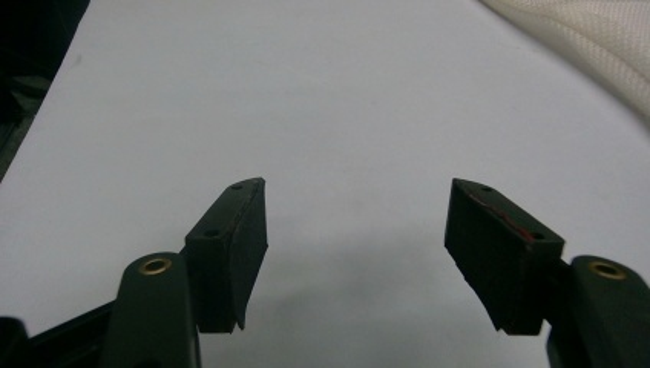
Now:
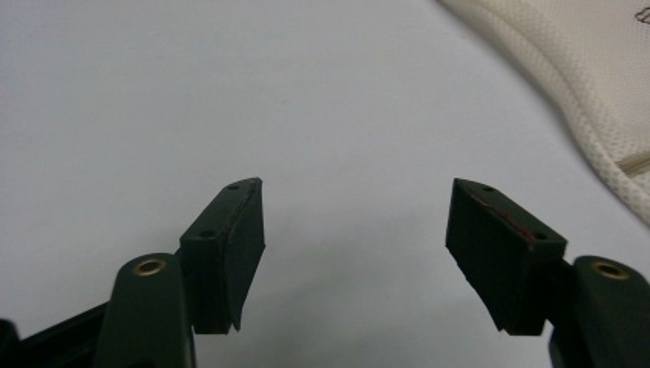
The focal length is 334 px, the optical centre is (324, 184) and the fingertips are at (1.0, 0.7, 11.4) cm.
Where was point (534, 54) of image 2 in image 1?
[616, 64]
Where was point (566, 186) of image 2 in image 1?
out of view
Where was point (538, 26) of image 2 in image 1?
[620, 37]
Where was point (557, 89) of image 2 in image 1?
[644, 97]
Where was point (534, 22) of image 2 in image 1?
[615, 33]
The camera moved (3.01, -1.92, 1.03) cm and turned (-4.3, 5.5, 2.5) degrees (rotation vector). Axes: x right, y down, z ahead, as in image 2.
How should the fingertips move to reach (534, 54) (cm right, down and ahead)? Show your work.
In image 1: (616, 64)
Lens distortion: small
Corrected for the turn = (616, 64) rotated by (4.3, -5.5, -2.5) degrees = (566, 34)
Disparity in x = 566 − 534 = 32 px
Pixels from centre = 566 − 324 = 242 px
Depth = (focal length × move right − pixels from centre × move ahead) ÷ disparity = (334 × 3.01 − 242 × 1.03) ÷ 32 = (1005.34 − 249.26) ÷ 32 = 756.08 ÷ 32 = 23.6 cm
Right of the camera ≈ 15.0 cm
Down from the camera ≈ -9.3 cm
Offset = (right, down, depth) − fingertips = (15.0, -9.3, 23.6) − (1.0, 0.7, 11.4) = (14.0, -10.0, 12.2) cm
Between the fingers? no
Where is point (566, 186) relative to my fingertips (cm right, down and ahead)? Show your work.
In image 1: out of view, so can't triangulate
Depth ≈ 17.8 cm
Right of the camera = (x − centre x) × depth ÷ focal length = (566 − 324) × 17.8 ÷ 334 = 12.9 cm
Down from the camera = (y − centre y) × depth ÷ focal length = (186 − 184) × 17.8 ÷ 334 = 0.1 cm
Offset = (right, down, depth) − fingertips = (12.9, 0.1, 17.8) − (1.0, 0.7, 11.4) = (11.9, -0.6, 6.4) cm
Between the fingers? no
